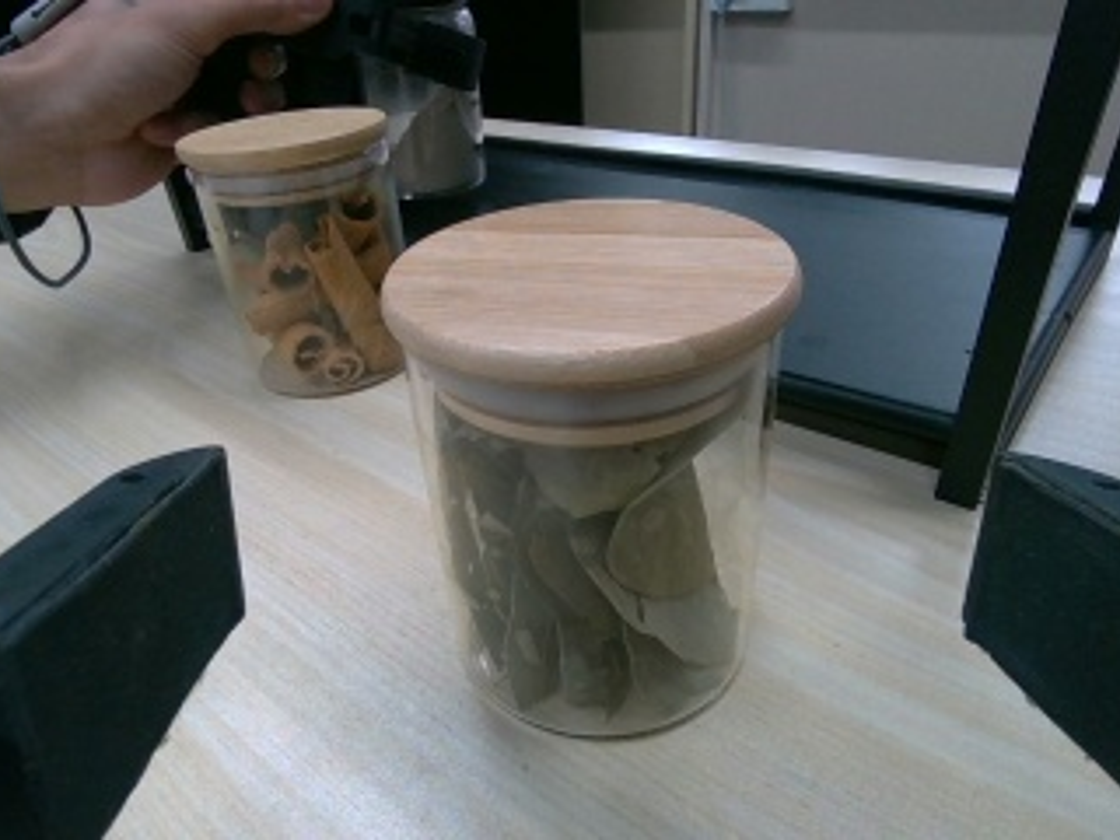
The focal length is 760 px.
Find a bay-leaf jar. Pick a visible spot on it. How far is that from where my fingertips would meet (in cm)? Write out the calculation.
Where the fingertips would meet: pixel (588, 481), depth ≈ 11.2 cm
Bay-leaf jar: pixel (586, 316), depth ≈ 11.0 cm
Ahead = object depth - fingertip depth = 11.0 - 11.2 = -0.2 cm
Right of the fingertips ≈ -0.1 cm
Down from the fingertips ≈ -2.4 cm
Total distance = √(ahead² + right² + down²) = √((-0.2)² + (-0.1)² + (-2.4)²) = 2.4 cm
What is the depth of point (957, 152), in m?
1.47
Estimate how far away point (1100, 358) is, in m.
0.26
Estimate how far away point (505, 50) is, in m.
1.21
